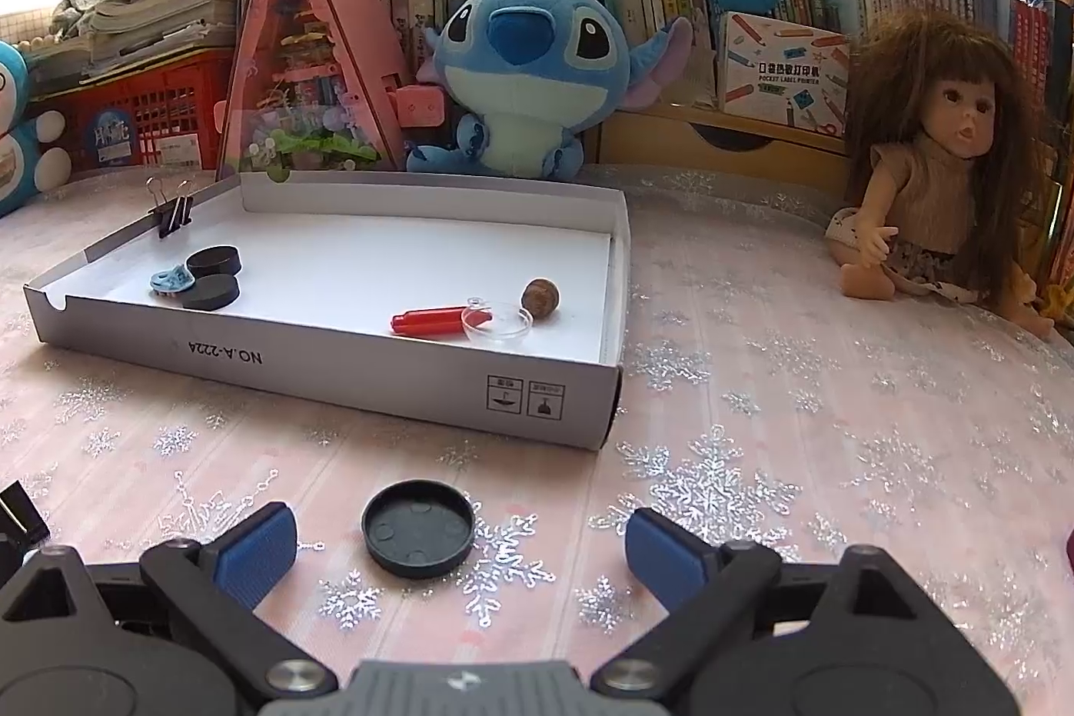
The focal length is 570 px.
**Question:** Does nudging the binder clip @ (x=171, y=207) on its left side, as the camera sees it, move it farther or closer, relative to the walnut?
**Answer:** Closer

**Question:** If a robot correctly reported which side of the binder clip @ (x=171, y=207) the walnut is on, what did it report, left or right?
**Answer:** Right

**Question:** Would 'it's to the right of the black cap @ (x=418, y=527)' be a correct hint for locating the blue clip @ (x=171, y=281) in this photo?
**Answer:** No

**Question:** Assuming identical actual sizes, which would cover fewer pixels: the black cap @ (x=418, y=527) or the walnut?
**Answer:** The walnut

**Question:** After turning this image 90 degrees to the left, is the white box @ (x=318, y=361) in the top or bottom half?
**Answer:** Bottom

**Question:** If you extend the line from the black cap @ (x=418, y=527) through the blue clip @ (x=171, y=281) beyond the blue clip @ (x=171, y=281), does it keep heading left or right horizontally?
**Answer:** Left

